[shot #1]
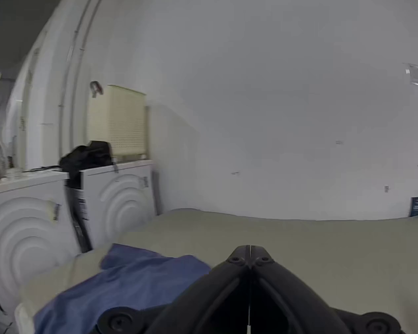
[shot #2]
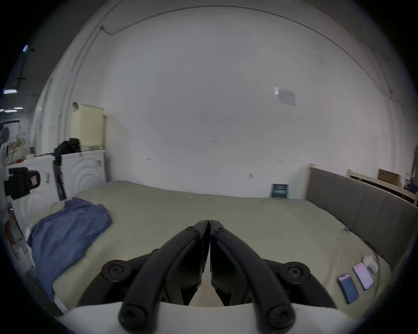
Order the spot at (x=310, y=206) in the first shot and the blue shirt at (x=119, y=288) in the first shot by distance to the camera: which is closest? blue shirt at (x=119, y=288) in the first shot
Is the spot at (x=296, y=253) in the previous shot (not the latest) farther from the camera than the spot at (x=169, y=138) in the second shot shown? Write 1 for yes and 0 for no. 0
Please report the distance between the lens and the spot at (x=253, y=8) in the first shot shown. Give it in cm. 101.1
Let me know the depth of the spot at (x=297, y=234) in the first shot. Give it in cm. 79.3
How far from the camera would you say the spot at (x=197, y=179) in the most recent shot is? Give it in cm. 111.0
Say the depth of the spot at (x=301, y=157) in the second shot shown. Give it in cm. 98.8
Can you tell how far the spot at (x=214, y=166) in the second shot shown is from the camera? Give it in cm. 108.2
